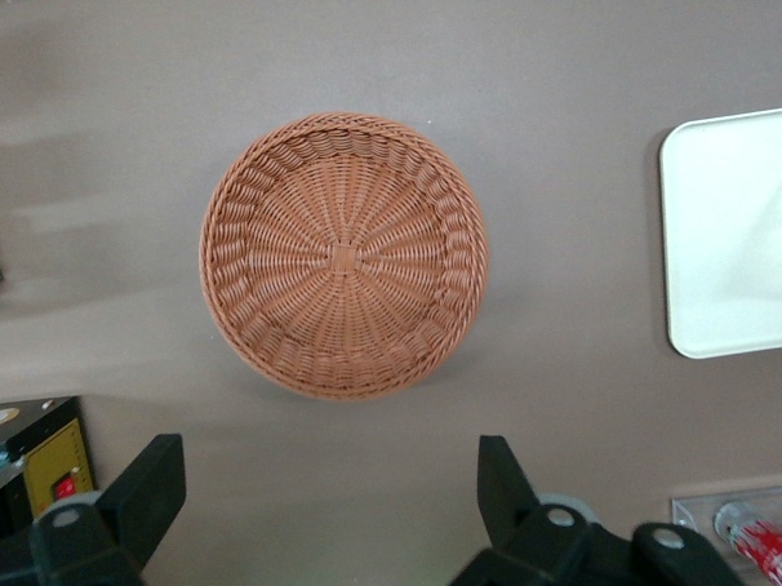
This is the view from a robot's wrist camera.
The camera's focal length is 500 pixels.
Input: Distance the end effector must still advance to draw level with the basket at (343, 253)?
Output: The basket at (343, 253) is 39.5cm ahead.
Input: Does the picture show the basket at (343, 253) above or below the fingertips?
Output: The basket at (343, 253) appears above the fingertips in the picture.
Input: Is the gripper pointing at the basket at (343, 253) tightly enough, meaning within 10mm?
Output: No
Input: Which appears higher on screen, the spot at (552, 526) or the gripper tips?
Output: The gripper tips are higher in the image.
